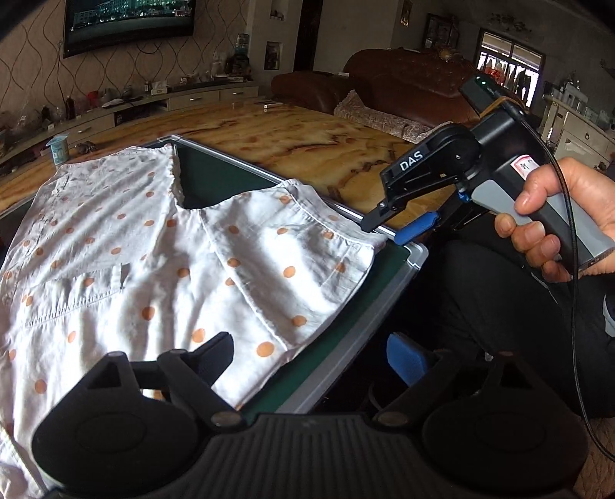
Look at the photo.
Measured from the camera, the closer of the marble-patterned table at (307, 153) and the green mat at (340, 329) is the green mat.
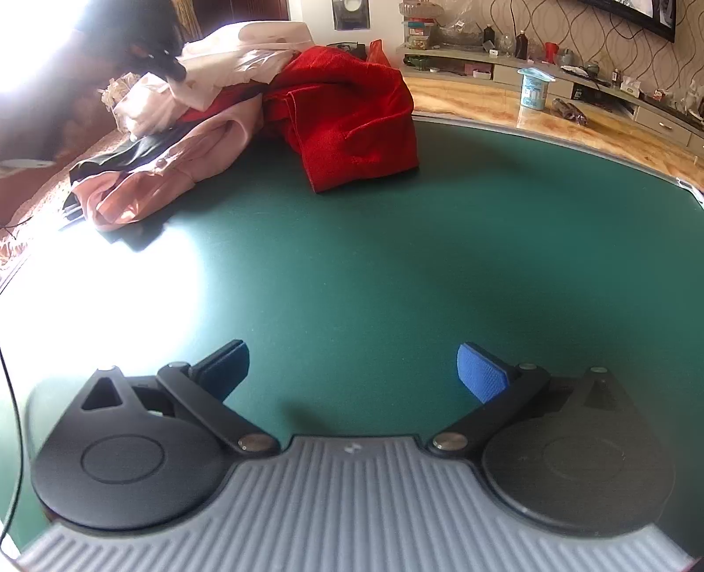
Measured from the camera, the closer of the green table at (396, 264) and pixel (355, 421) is pixel (355, 421).
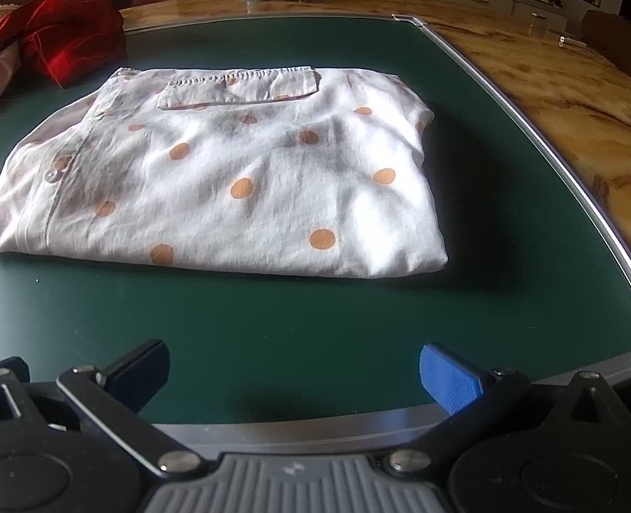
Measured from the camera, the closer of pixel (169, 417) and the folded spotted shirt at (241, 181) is pixel (169, 417).
